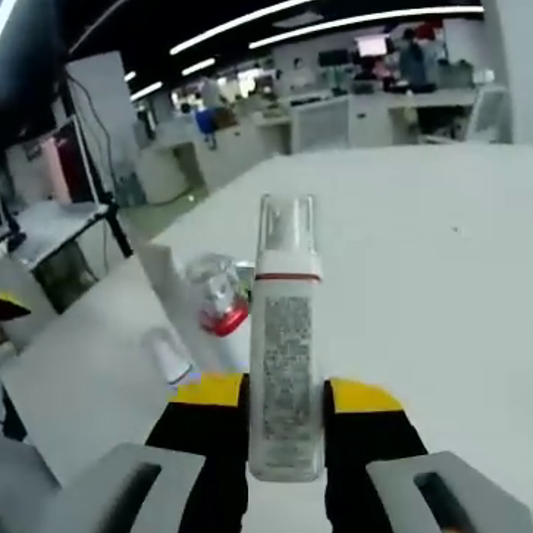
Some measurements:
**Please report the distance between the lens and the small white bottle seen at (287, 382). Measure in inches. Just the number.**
3.9

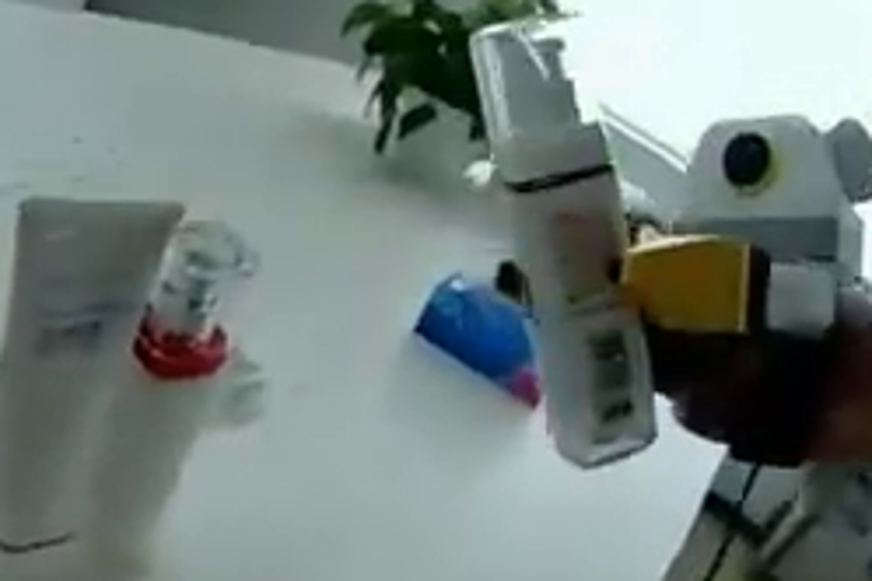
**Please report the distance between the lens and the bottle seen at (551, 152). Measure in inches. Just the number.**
7.3

